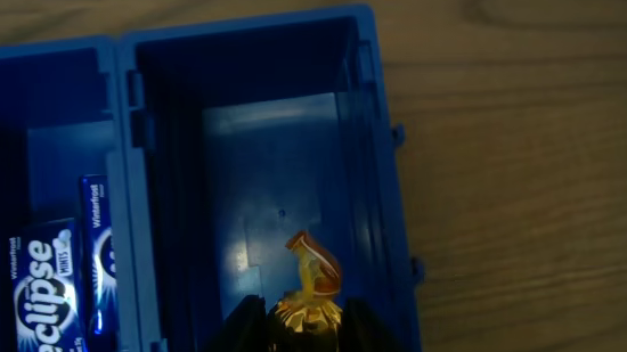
Could you work out the full three-part move from my fingertips to the gold-wrapped candy at (311,272) (mm)? No need to be exact. Reply in plain English.
Using the gripper's own axes, the move from the fingertips to the gold-wrapped candy at (311,272) is 0 mm to the right, 12 mm up and 4 mm back.
